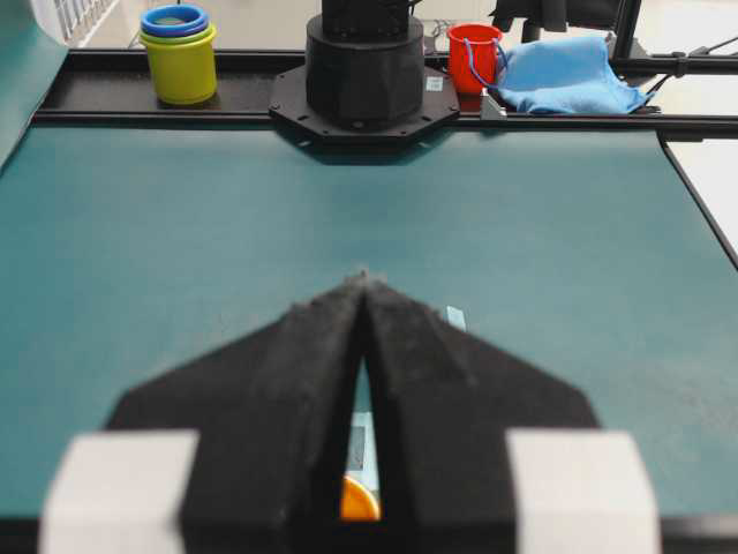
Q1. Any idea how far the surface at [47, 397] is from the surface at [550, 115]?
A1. 26.5 cm

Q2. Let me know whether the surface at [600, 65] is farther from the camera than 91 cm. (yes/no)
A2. No

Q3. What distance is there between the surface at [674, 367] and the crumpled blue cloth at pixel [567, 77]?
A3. 18.6 cm

